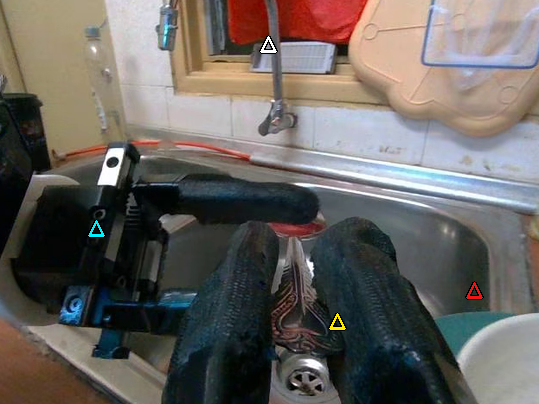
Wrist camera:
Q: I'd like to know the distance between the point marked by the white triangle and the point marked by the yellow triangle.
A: ~0.659 meters
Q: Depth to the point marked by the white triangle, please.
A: ~0.648 meters
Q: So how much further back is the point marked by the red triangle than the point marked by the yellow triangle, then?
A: ~0.290 meters
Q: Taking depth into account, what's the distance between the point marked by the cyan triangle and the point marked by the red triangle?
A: ~0.371 meters
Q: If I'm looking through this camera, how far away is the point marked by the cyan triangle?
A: ~0.132 meters
